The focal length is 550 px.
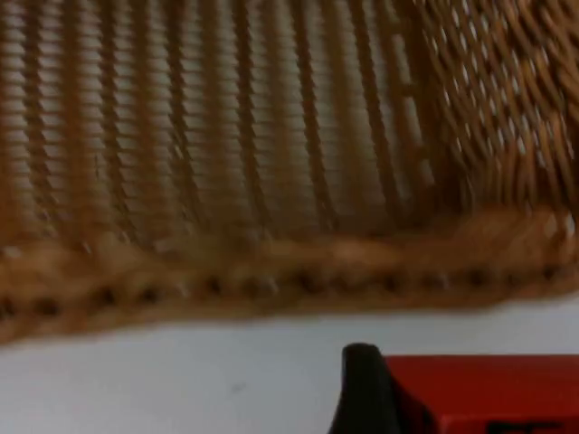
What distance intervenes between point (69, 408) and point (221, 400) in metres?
0.098

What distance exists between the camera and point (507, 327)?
0.453 meters

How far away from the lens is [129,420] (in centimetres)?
36.8

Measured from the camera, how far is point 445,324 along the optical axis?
17.33 inches

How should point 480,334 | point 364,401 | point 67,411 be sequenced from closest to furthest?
point 364,401 < point 67,411 < point 480,334

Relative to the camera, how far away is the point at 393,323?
430mm

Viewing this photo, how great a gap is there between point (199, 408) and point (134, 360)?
55 mm

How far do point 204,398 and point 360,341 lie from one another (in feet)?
0.403

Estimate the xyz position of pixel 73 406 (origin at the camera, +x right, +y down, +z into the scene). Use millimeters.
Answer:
(-140, 113, 362)

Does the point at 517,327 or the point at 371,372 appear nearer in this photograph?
the point at 371,372

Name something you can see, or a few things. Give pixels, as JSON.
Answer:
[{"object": "red block", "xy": [488, 393]}]

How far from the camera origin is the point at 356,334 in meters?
0.420

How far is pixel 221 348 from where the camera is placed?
394 mm

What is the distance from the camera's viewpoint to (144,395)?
0.374 meters

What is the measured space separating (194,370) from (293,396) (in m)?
0.073

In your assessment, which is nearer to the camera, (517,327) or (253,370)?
(253,370)

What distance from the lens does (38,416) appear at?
1.167ft

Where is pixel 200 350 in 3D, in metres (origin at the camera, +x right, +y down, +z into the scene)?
(-0.062, 0.083, 0.390)
